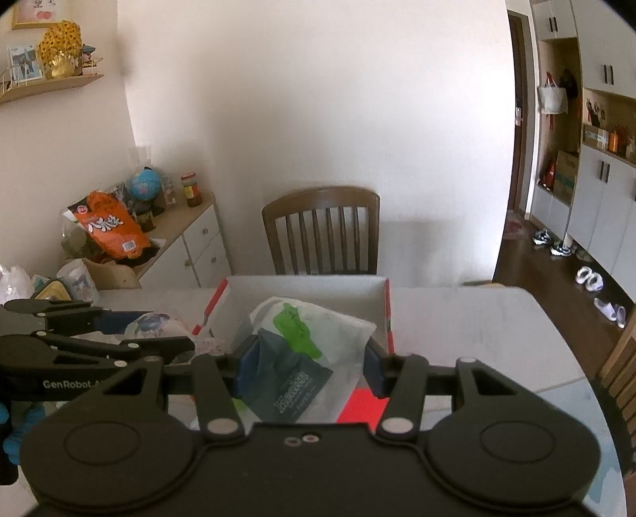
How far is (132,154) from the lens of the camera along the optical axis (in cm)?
107.3

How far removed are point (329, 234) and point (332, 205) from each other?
137mm

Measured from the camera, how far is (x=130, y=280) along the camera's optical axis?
707mm

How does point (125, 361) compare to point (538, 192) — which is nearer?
point (125, 361)

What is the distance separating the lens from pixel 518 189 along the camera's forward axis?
2458mm

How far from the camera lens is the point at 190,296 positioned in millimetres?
658

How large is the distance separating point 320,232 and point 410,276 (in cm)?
48.5

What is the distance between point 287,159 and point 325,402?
110.5 centimetres

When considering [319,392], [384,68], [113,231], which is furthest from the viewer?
[384,68]

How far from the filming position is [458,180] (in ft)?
3.500

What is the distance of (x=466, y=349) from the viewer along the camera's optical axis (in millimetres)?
441

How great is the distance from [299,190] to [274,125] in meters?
0.286

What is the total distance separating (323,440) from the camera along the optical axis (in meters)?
0.053

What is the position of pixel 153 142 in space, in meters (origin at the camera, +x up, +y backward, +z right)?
(0.572, -1.085, -0.698)

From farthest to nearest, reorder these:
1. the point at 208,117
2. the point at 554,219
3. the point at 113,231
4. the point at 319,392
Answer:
1. the point at 554,219
2. the point at 208,117
3. the point at 113,231
4. the point at 319,392

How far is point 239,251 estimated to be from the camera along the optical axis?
53.35 inches

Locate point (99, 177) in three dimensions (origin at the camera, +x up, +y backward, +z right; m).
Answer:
(0.370, -0.896, -0.825)

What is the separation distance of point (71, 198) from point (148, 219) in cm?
32.3

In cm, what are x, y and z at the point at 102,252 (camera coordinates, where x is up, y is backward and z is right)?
(6.2, -77.0, -66.2)

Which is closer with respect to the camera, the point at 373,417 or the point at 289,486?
the point at 289,486

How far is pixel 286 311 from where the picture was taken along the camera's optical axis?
0.139 m

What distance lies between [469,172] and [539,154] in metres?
2.020

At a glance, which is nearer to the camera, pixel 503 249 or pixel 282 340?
pixel 282 340
